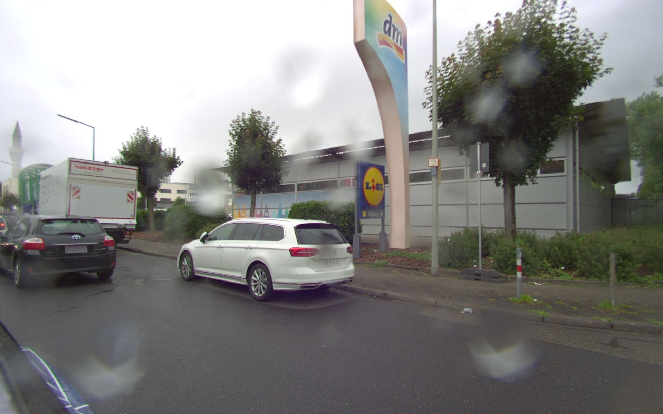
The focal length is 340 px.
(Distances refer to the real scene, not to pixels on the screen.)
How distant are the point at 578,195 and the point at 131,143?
26791 mm

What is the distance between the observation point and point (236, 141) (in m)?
17.4

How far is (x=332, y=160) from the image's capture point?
2088 centimetres

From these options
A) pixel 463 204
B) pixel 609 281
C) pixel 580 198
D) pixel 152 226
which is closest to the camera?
pixel 609 281

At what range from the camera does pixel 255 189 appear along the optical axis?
56.4 feet

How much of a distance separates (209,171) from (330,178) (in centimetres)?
1167

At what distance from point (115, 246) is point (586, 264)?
10.2m

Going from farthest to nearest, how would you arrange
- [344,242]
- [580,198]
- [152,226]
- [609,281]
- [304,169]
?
[152,226], [304,169], [580,198], [609,281], [344,242]

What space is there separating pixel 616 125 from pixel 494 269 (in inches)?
432

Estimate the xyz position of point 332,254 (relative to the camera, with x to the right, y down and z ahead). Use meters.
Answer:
(0.10, 0.81, 5.95)

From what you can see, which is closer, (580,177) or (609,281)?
(609,281)

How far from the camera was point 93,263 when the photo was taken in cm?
726

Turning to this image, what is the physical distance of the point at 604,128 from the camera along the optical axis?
576 inches

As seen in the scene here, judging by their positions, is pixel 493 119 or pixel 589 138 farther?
pixel 589 138

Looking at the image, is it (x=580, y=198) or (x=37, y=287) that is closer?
(x=37, y=287)

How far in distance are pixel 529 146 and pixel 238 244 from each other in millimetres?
7759

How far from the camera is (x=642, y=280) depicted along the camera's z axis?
6.71 m

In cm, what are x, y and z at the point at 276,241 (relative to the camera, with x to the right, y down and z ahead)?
(-86, 61, 598)

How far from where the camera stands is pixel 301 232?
5890 mm

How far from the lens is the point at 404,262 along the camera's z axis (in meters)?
9.68

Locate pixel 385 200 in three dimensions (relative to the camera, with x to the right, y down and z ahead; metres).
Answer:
(1.98, -0.18, 11.62)

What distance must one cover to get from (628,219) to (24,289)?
46599 mm

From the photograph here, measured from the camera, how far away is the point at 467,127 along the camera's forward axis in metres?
8.90
